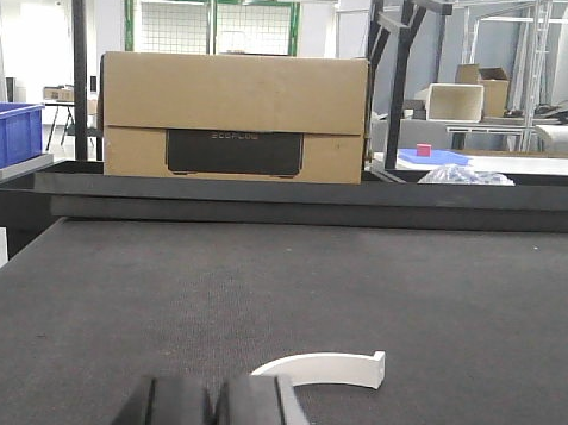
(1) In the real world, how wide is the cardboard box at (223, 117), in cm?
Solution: Somewhere near 20.8 centimetres.
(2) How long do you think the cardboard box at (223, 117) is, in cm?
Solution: It measures roughly 47.1 centimetres.
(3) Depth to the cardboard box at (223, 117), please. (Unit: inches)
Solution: Close to 41.0 inches.
